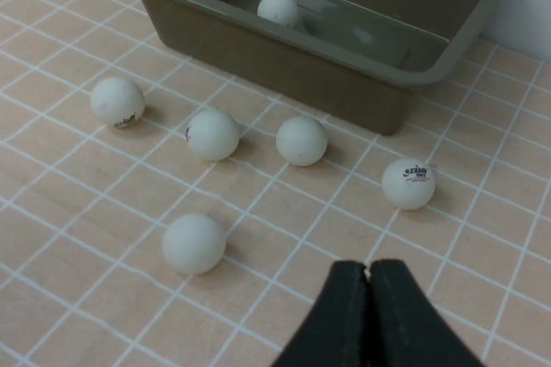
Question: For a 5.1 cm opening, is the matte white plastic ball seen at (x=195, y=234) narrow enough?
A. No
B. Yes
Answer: B

